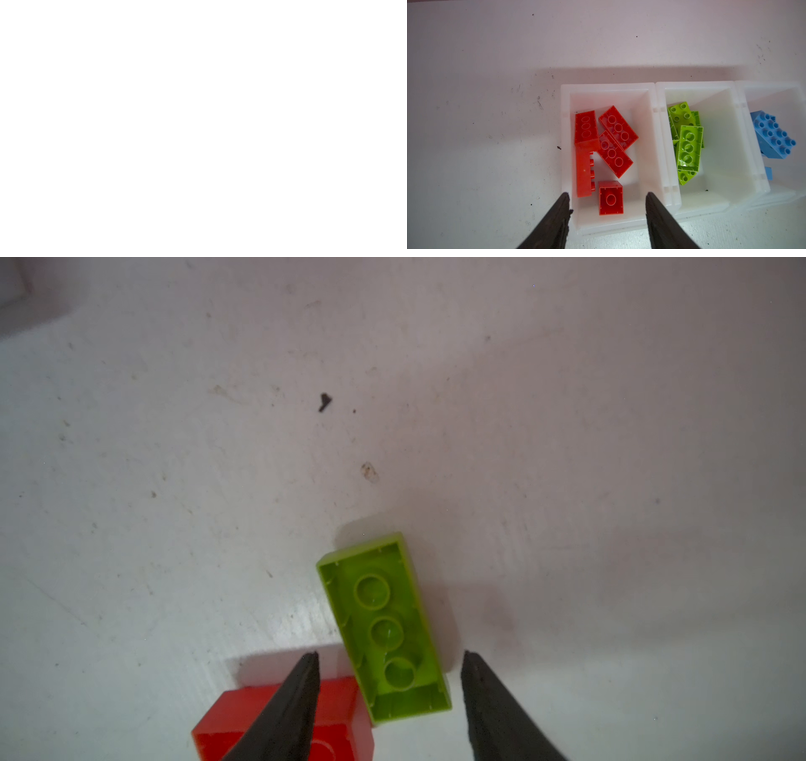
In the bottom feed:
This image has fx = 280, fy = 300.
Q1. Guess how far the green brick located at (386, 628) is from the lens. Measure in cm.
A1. about 10.5 cm

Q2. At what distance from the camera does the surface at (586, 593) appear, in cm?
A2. about 10.4 cm

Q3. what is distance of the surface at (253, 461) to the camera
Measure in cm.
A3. about 10.9 cm

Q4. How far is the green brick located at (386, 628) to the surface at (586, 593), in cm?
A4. about 7.5 cm

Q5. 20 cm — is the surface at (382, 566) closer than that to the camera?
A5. yes

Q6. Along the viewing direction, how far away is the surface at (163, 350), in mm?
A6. about 105 mm

